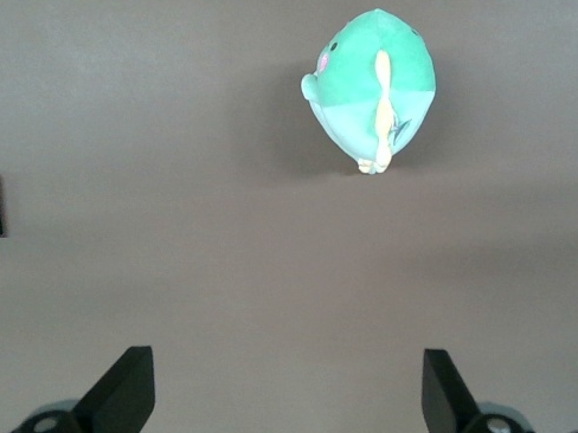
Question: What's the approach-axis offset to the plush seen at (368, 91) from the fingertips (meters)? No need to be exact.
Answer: 0.22 meters

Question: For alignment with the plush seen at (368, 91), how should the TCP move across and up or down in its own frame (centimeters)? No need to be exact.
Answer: right by 5 centimeters and up by 12 centimeters

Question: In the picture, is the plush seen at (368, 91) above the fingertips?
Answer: yes

